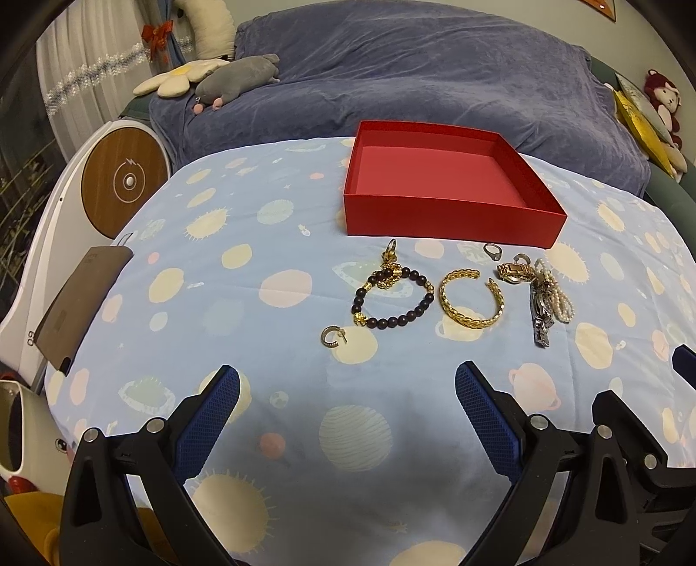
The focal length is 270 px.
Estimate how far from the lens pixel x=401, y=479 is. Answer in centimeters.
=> 13.9cm
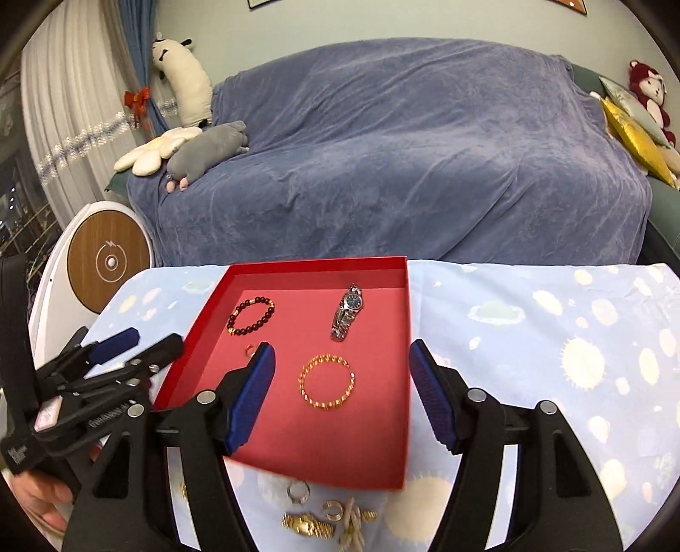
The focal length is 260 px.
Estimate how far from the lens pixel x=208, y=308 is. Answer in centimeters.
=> 29.7cm
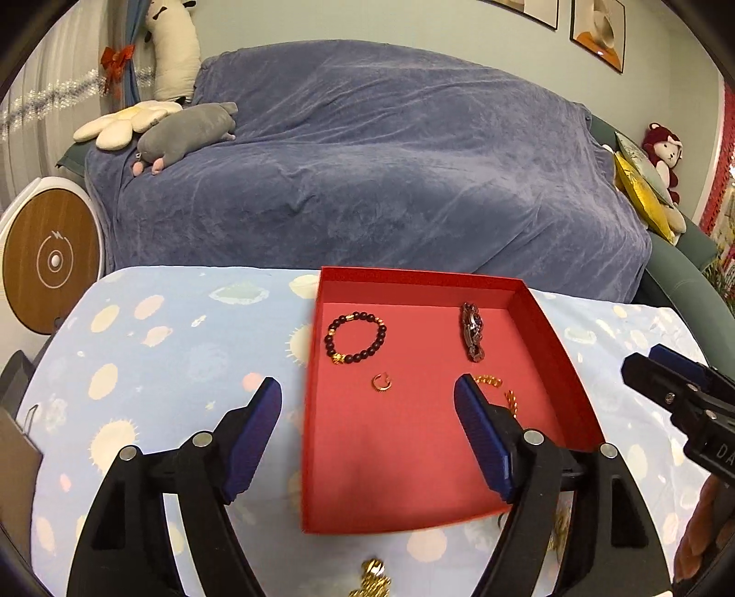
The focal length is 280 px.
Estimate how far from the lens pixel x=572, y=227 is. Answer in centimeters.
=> 73.1cm
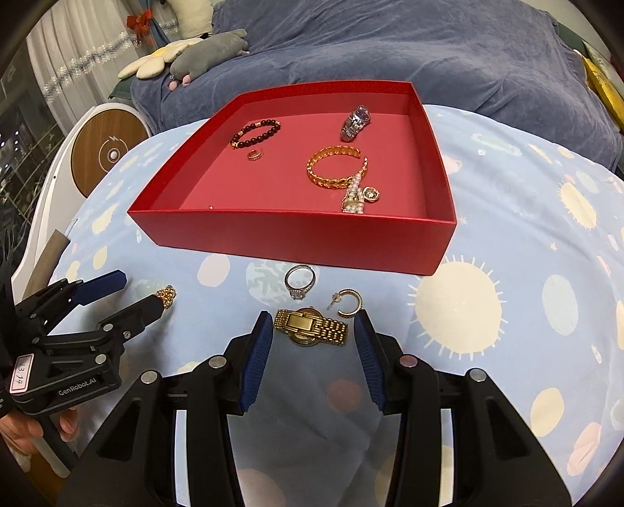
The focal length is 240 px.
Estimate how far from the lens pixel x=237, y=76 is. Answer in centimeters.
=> 68.0cm
